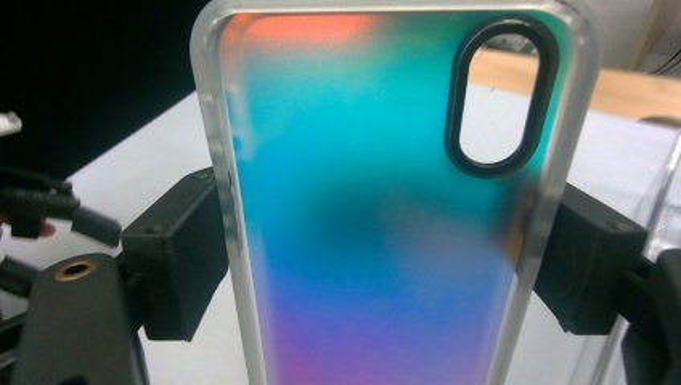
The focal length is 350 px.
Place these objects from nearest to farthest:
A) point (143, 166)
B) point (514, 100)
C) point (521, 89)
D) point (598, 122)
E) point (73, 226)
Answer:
point (73, 226) → point (598, 122) → point (514, 100) → point (521, 89) → point (143, 166)

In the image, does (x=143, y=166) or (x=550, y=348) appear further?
(x=143, y=166)

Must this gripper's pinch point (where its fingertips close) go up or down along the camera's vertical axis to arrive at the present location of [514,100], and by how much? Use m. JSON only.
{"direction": "up", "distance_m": 0.101}

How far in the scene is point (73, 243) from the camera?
14.92 inches

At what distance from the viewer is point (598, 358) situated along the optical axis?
199mm

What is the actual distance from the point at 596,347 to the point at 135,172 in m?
0.487

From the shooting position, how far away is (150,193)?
405 millimetres

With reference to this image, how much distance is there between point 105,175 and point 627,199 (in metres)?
0.555

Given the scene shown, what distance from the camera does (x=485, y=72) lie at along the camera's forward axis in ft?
1.419

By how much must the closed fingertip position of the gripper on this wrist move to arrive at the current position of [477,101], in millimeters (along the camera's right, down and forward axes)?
(138, -103, 259)

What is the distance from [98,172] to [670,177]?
0.599 meters

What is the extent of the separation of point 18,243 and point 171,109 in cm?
25.0

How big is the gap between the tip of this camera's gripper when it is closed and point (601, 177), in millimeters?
257

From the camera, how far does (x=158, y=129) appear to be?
497 millimetres

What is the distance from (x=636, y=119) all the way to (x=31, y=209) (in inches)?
21.00

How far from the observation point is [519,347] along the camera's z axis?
8.40 inches

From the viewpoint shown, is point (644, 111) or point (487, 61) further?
point (487, 61)

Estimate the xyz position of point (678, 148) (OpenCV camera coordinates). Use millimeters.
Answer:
(256, -33, 263)

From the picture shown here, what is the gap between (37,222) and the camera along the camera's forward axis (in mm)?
284

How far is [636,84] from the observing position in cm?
36.1

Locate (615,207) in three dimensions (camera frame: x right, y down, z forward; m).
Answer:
(0.204, 0.012, 0.255)

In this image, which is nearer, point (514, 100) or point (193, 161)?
point (514, 100)

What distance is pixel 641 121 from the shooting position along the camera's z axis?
0.326 metres

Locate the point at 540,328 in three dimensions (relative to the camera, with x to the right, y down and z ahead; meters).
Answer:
(0.125, 0.085, 0.217)

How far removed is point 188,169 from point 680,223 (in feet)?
1.482

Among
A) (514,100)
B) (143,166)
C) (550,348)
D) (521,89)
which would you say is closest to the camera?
(550,348)

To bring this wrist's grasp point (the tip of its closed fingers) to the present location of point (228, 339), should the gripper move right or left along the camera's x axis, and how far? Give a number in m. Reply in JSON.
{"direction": "left", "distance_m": 0.093}
